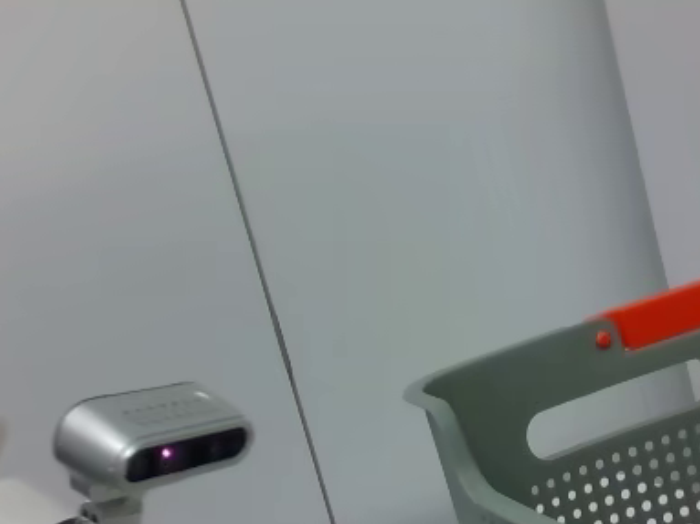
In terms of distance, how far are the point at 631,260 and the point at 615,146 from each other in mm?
101

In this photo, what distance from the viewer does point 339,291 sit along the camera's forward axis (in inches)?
35.52

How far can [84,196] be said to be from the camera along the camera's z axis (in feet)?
2.730

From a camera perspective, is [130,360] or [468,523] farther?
[130,360]

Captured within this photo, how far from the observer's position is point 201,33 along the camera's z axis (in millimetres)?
854

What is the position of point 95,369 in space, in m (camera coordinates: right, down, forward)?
(-0.194, 0.082, 0.840)

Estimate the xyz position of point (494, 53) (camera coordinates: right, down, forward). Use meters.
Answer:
(0.119, -0.172, 0.932)

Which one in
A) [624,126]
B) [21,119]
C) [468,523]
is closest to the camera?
[468,523]

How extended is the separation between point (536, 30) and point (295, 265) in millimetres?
284

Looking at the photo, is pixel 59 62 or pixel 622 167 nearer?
pixel 59 62

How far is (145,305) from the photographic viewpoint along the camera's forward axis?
85.0cm

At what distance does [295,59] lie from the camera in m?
0.878

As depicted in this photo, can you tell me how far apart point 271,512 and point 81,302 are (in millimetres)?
230

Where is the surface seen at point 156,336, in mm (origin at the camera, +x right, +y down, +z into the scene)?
(-150, 58, 854)

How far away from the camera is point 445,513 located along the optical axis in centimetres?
93.9

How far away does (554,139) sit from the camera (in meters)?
0.955

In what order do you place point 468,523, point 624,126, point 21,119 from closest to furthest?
point 468,523 → point 21,119 → point 624,126

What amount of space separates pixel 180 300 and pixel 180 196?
8.0 centimetres

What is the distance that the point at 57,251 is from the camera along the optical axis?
82.7 cm

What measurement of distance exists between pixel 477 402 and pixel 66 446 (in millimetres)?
206

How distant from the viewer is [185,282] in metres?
0.860

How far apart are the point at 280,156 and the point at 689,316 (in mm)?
379

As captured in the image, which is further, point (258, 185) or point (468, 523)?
point (258, 185)
